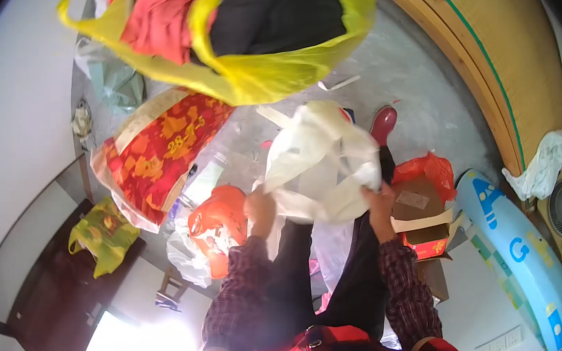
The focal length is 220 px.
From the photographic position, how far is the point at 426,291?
0.298 m

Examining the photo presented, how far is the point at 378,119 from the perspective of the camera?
73.1 cm

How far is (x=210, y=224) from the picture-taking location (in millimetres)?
898

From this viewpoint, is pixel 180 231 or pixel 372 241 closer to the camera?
pixel 372 241

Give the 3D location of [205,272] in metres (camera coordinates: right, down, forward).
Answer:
(-0.508, 0.648, 1.284)

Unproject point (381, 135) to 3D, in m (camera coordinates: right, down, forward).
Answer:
(0.361, -0.151, 0.708)

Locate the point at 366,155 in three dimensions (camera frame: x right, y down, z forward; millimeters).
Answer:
(164, -41, 388)

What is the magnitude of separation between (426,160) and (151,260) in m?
2.289

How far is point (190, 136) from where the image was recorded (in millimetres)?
647

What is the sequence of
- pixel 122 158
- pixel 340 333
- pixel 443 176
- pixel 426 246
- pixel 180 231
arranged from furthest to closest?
pixel 180 231
pixel 443 176
pixel 426 246
pixel 122 158
pixel 340 333

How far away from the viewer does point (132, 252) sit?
1.425 m

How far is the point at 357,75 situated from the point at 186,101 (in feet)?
1.960

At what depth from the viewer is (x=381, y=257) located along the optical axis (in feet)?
1.278

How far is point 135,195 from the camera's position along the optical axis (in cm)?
48.0

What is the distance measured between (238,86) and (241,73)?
0.020m

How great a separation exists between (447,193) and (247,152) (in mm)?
914

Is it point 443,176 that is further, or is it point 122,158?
point 443,176

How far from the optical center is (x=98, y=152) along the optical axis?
1.423 feet

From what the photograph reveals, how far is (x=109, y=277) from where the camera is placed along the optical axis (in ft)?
4.011

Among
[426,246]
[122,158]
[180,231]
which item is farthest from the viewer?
[180,231]

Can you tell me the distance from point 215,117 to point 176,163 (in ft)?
0.726

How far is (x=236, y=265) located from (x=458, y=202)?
3.486 feet
